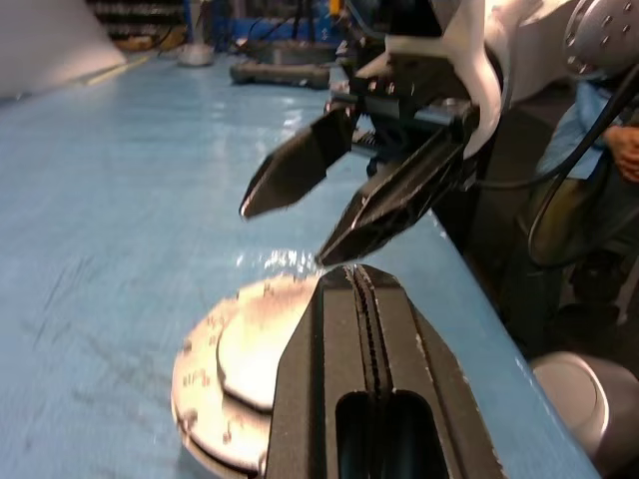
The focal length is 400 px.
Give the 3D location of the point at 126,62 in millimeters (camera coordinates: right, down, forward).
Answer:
(-405, -380, 811)

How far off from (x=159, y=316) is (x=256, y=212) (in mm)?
94

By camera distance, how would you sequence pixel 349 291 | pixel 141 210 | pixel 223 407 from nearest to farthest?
pixel 349 291 < pixel 223 407 < pixel 141 210

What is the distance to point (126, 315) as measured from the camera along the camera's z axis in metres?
0.21

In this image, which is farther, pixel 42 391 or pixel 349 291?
pixel 42 391

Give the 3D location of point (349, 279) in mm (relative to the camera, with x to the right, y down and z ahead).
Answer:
(7, 8, 88)

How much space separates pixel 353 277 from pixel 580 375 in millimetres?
305

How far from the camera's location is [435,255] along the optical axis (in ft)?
0.87

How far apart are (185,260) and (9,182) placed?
0.21 m

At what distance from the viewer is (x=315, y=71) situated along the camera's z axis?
2.286 feet

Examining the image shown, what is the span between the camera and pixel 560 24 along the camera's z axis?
0.680ft

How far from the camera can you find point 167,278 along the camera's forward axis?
238 millimetres

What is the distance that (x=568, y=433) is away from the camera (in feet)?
0.54

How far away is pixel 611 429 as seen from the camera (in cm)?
27.3

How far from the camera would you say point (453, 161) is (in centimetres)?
15.3

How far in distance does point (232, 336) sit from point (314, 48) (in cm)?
75.9

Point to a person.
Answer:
[628, 150]

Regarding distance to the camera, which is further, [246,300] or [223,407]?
[246,300]
